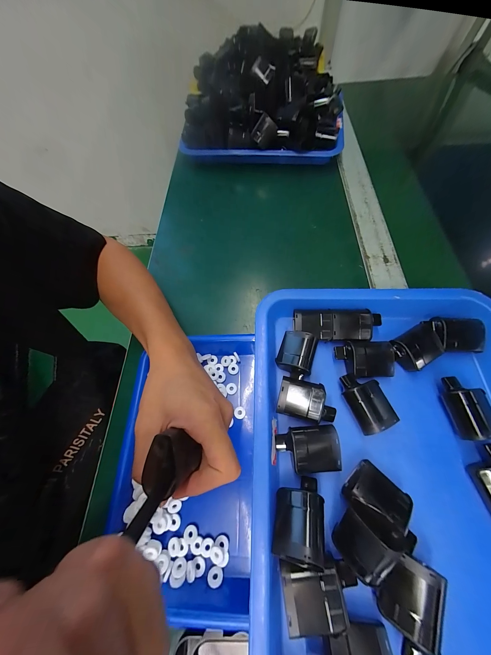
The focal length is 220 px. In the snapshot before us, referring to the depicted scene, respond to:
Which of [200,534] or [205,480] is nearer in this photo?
[205,480]

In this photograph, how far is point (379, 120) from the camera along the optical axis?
791 mm

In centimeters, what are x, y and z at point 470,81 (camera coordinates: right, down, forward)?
(68.3, -74.5, 66.2)

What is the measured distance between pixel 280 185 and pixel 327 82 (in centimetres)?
23.2

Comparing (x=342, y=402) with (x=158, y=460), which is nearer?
(x=158, y=460)

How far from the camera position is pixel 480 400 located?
210mm

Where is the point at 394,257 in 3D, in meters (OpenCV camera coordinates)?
(0.230, -0.108, 0.338)

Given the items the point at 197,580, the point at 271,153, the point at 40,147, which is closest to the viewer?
the point at 197,580

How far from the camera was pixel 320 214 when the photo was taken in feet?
1.332

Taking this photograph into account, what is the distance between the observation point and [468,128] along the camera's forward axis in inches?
27.37

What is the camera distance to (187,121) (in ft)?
1.519

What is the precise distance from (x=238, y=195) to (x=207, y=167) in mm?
80

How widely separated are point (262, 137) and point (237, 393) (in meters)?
0.491

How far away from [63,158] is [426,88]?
1.108 m

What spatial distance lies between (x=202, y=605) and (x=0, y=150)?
1.797ft

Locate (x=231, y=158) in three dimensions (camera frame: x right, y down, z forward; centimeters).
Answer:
(-2.9, -34.5, 44.7)

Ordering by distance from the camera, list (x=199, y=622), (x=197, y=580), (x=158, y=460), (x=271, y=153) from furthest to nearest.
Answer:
(x=271, y=153), (x=197, y=580), (x=199, y=622), (x=158, y=460)

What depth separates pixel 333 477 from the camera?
7.89 inches

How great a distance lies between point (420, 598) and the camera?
15.1 cm

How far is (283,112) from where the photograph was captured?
0.419 metres

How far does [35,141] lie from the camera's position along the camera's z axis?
272mm

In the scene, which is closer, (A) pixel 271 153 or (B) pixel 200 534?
(B) pixel 200 534

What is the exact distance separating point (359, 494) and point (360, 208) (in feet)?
1.380
